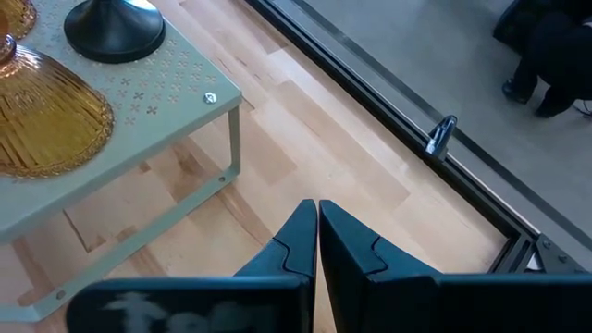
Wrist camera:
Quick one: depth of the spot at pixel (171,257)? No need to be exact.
Approximately 287 millimetres

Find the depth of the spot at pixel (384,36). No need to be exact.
Approximately 1954 millimetres

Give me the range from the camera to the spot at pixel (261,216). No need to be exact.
Approximately 322 millimetres

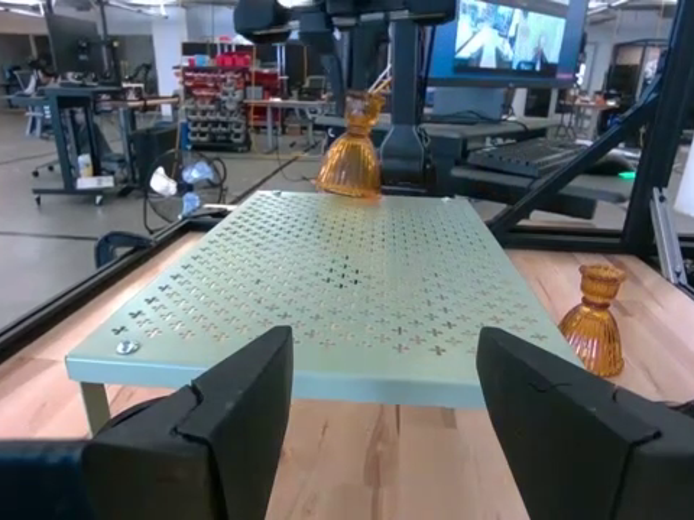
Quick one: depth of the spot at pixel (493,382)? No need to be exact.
Approximately 98 millimetres

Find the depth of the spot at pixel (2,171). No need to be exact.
Approximately 3580 millimetres

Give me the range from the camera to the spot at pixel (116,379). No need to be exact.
Approximately 191 millimetres

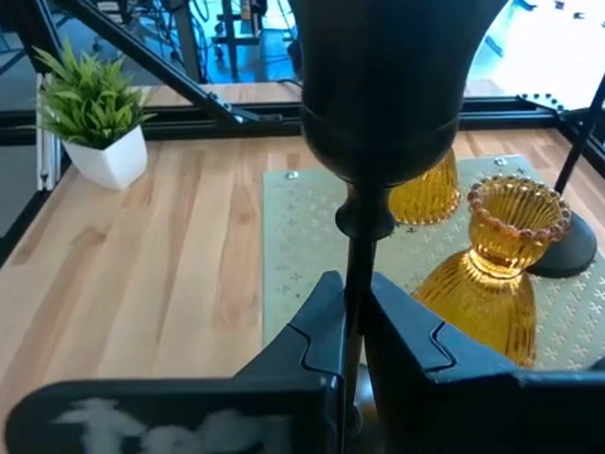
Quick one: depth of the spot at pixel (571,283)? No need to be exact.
Approximately 239 millimetres

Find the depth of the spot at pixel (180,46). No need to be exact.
Approximately 1567 millimetres

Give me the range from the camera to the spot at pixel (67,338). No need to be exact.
Approximately 383 millimetres

